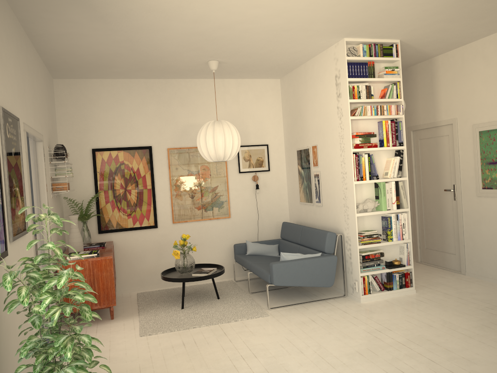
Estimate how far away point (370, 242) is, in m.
4.875
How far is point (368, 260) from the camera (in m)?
4.870
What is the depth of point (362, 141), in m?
4.840
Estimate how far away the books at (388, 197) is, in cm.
495.8
